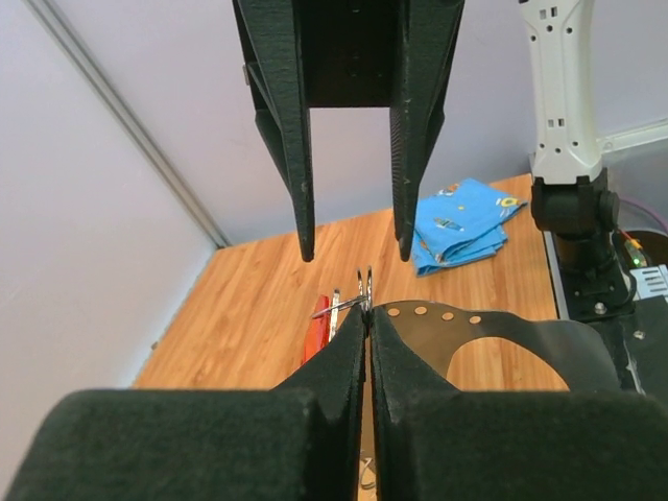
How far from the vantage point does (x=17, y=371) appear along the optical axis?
0.692m

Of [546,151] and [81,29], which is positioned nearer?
[546,151]

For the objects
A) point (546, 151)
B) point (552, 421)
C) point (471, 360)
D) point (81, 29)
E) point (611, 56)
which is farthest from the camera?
point (81, 29)

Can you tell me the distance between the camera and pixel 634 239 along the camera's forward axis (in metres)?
0.559

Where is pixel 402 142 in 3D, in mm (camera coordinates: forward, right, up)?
(141, 22, 34)

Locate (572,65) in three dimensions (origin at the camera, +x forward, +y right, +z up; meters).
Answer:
(0.417, 0.230, 0.179)

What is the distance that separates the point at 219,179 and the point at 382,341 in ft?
3.132

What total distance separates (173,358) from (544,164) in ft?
2.248

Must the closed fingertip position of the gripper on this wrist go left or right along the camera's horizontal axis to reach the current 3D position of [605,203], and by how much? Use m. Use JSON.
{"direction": "right", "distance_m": 0.284}

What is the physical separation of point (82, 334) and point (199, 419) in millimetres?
868

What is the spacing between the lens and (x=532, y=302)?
558 millimetres

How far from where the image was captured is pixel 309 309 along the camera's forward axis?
0.755 meters

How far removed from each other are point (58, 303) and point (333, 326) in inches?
17.82

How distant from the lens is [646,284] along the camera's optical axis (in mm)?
502

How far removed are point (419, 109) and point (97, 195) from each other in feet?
2.835

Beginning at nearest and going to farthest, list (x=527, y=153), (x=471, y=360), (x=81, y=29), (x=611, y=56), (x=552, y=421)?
(x=552, y=421), (x=471, y=360), (x=611, y=56), (x=527, y=153), (x=81, y=29)

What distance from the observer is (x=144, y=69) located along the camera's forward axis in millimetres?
881

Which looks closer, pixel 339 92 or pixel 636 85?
pixel 339 92

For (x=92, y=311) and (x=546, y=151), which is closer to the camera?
(x=546, y=151)

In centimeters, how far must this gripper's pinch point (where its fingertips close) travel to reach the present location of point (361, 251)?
66.9

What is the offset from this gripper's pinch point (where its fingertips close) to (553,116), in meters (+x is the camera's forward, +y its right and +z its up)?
(0.298, 0.215, 0.158)

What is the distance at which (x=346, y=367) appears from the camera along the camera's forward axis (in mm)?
91

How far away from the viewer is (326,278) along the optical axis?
2.621ft

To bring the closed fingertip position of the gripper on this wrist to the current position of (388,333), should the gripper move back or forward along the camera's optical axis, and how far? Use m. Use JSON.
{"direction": "back", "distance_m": 0.035}

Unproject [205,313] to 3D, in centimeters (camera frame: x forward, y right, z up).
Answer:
(88.8, -24.6, -12.2)

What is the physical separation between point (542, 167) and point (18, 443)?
0.794 meters

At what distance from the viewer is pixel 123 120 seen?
3.087ft
